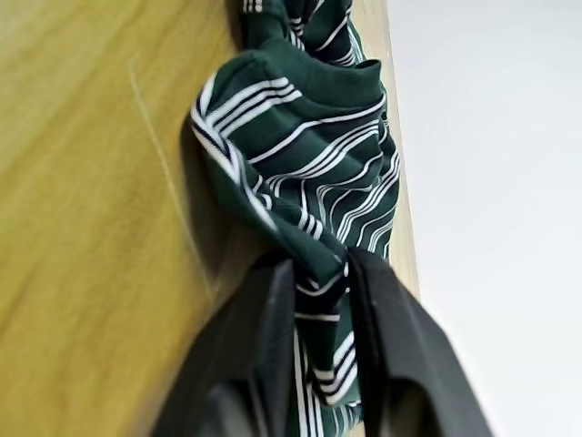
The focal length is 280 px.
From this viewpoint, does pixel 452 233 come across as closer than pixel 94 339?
No

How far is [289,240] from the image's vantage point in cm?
8.8

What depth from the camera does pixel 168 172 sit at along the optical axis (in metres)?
0.08

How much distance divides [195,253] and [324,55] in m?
0.14

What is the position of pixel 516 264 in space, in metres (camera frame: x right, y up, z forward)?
(0.432, -0.060, 0.539)

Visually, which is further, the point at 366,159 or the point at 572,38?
the point at 572,38

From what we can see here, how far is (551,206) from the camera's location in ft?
1.73

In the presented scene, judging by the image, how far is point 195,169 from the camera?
0.09 m

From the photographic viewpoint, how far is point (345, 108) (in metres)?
0.13

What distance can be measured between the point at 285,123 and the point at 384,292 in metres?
0.07

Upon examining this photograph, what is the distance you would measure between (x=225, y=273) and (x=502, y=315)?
0.63 m

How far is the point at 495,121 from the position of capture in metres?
0.57

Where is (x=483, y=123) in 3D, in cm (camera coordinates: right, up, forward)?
(39.3, 22.9, 57.6)

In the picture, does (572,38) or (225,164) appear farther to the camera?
(572,38)

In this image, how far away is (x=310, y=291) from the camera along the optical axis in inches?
3.62

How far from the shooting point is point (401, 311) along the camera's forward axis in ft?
0.22

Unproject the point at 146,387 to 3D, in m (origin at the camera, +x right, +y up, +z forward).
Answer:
(-0.040, -0.041, 0.074)

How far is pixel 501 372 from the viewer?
0.53 m

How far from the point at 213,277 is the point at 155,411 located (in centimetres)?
4.1

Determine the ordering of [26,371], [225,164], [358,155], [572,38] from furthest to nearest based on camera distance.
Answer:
[572,38]
[358,155]
[225,164]
[26,371]

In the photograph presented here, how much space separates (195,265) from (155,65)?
6.2 centimetres

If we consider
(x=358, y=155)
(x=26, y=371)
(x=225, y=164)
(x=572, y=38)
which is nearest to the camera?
(x=26, y=371)

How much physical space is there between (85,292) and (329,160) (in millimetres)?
102
